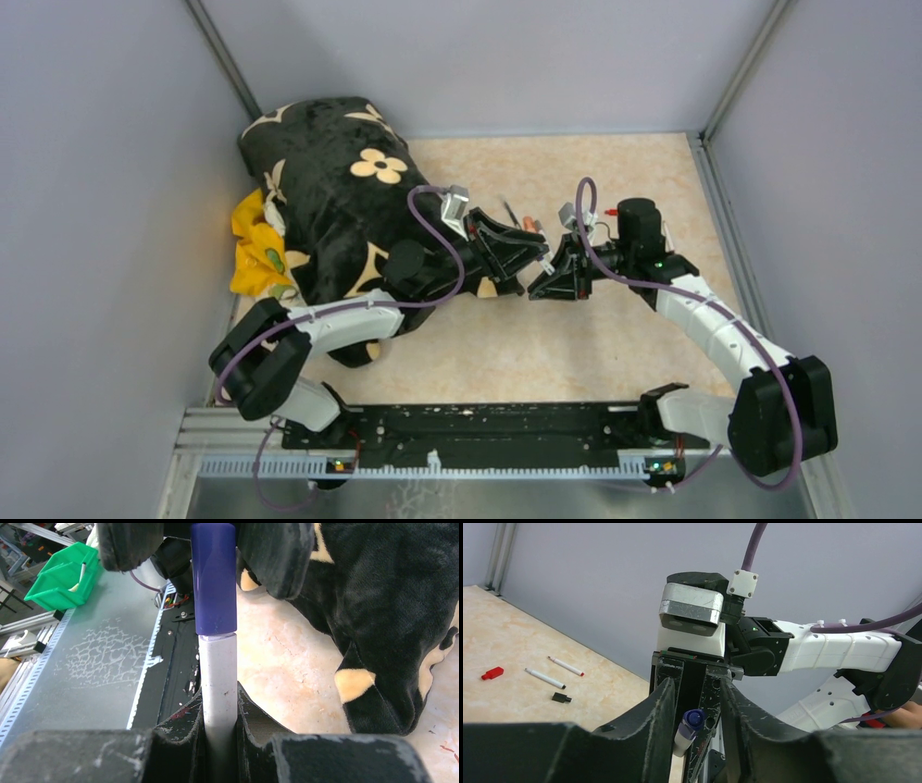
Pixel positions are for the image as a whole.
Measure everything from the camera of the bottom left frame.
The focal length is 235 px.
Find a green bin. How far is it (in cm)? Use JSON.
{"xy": [54, 574], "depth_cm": 75.4}
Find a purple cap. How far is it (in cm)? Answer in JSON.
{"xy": [214, 577], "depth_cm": 6.6}
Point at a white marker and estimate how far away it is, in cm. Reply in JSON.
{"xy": [217, 680], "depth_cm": 8.0}
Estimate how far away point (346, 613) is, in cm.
27.0
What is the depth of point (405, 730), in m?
0.244
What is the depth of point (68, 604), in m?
0.718
